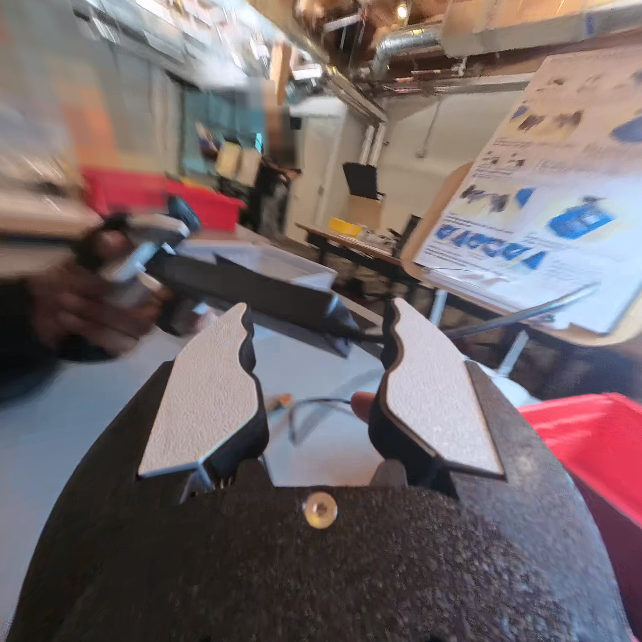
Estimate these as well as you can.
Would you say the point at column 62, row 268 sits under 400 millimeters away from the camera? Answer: yes
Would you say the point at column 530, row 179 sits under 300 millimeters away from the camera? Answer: no
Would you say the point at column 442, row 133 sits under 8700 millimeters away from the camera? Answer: yes
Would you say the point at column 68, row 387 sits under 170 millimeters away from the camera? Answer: no
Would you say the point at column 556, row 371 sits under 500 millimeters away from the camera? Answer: no
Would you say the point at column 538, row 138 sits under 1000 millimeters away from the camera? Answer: yes
